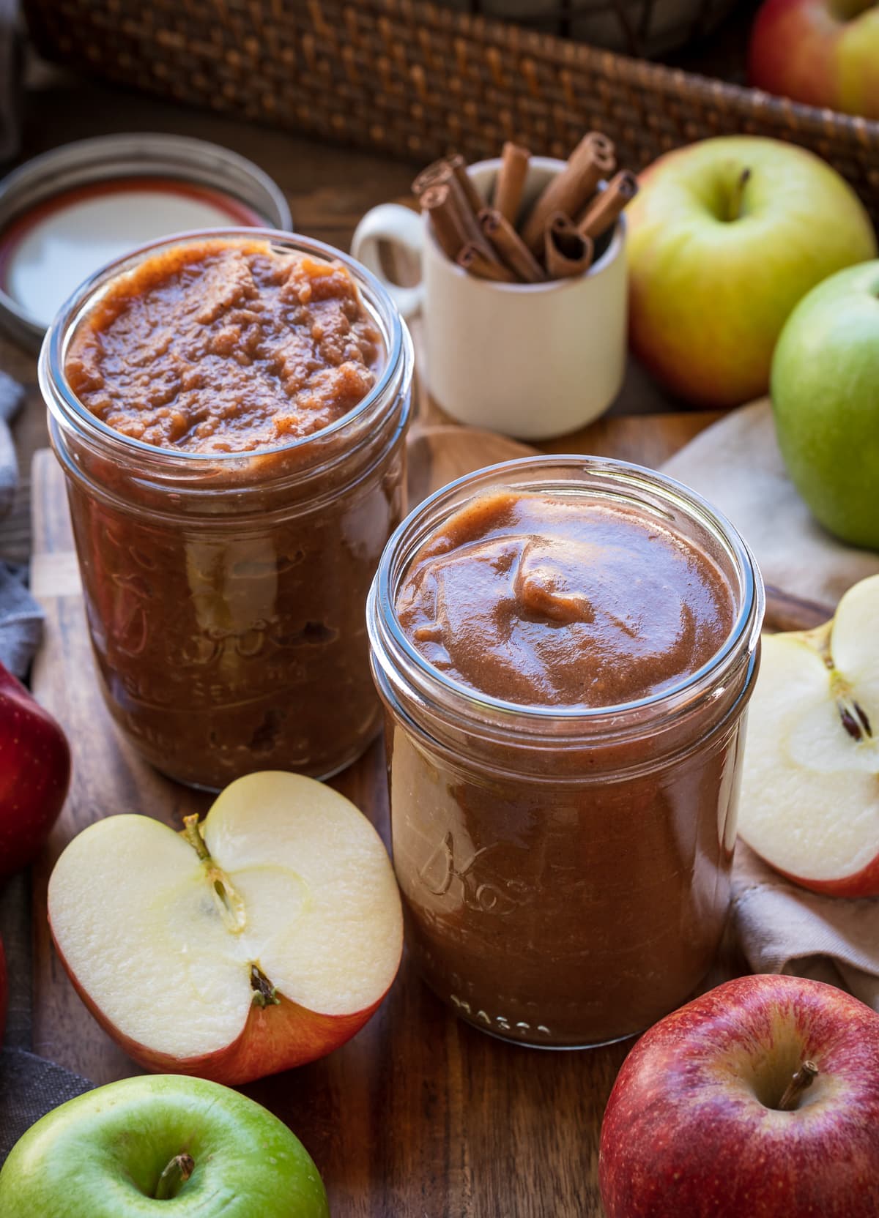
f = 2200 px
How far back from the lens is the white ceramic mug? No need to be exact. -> 0.60 m.
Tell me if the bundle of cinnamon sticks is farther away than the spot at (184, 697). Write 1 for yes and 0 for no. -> 1
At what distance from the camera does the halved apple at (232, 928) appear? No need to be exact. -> 0.49 m.
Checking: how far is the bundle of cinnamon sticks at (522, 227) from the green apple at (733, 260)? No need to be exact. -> 0.06 m.
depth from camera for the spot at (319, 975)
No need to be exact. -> 0.49 m.
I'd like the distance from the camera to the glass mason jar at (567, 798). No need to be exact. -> 0.45 m.
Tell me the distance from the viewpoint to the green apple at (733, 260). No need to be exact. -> 0.62 m.
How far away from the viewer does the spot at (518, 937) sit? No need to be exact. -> 0.48 m.
